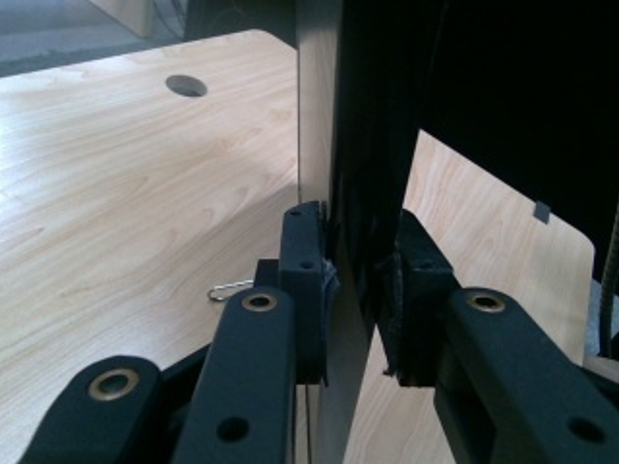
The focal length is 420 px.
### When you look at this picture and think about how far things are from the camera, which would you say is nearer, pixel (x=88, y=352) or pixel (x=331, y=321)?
pixel (x=331, y=321)

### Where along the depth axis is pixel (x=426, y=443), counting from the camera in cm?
29.1

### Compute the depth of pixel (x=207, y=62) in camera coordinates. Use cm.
55.3

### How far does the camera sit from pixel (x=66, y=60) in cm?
155.3

